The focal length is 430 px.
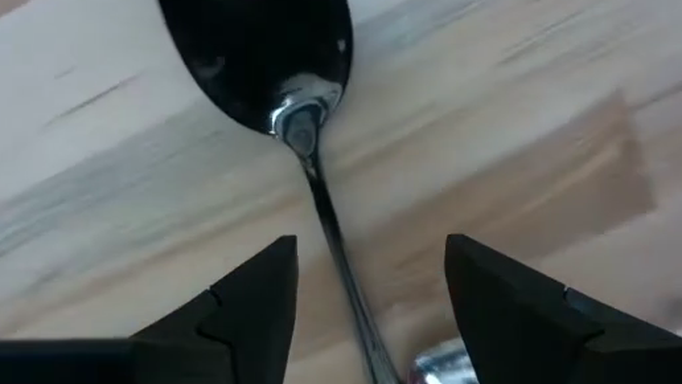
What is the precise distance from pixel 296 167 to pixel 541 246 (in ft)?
0.267

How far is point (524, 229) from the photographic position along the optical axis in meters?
0.136

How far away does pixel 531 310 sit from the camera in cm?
6.9

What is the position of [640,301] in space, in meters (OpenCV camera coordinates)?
(0.099, 0.036, 0.143)

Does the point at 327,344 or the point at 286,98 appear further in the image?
the point at 327,344

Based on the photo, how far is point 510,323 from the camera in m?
0.076

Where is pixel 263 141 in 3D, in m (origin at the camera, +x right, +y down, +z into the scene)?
(-0.023, -0.015, 0.127)

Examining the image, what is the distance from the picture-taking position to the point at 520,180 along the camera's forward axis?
13.2 cm

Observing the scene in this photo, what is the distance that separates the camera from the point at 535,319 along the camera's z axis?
0.068m

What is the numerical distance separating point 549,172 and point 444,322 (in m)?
0.058

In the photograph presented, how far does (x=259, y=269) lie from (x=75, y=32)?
9.2 centimetres

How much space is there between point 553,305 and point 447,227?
66mm

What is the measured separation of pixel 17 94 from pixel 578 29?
164mm

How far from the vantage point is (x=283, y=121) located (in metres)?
0.119

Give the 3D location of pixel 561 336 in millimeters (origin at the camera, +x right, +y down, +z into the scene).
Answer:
(32, 21, 62)

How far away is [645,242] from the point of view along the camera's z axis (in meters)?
0.137

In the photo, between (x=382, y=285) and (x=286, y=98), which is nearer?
(x=286, y=98)

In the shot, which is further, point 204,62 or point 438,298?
point 438,298

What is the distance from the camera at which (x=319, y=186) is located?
130 mm

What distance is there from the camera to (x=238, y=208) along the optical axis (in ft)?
0.435
